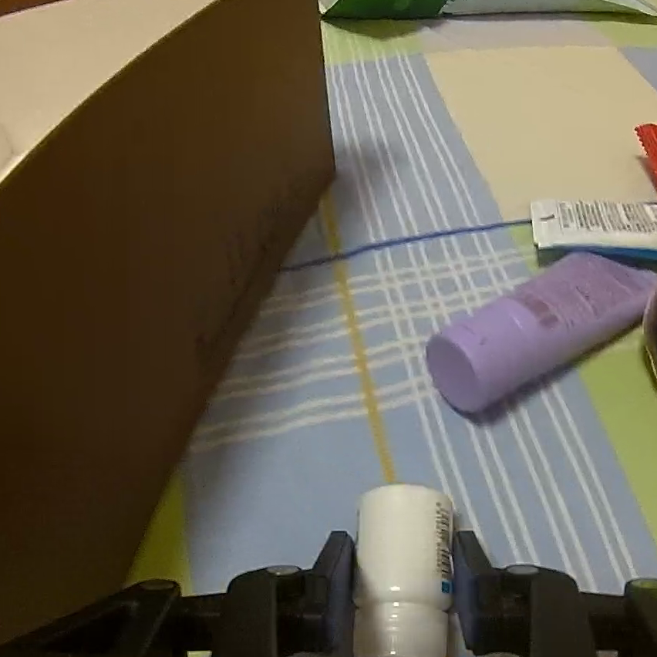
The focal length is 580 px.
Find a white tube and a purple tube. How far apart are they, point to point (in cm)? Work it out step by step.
White tube: pixel (640, 222), depth ≈ 22.1 cm
Purple tube: pixel (534, 322), depth ≈ 18.3 cm
Gap in the image plane ≈ 7.7 cm
Depth gap = 22.1 - 18.3 = 3.8 cm
Total distance = √(gap in the image plane² + depth gap²) = √(7.7² + 3.8²) = 8.6 cm
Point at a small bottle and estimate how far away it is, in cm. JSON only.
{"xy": [404, 577], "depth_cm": 13.6}
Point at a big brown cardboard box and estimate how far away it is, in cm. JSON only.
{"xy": [70, 316], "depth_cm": 11.9}
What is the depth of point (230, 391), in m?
0.204
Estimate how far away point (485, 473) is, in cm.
18.5
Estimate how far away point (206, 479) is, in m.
0.186
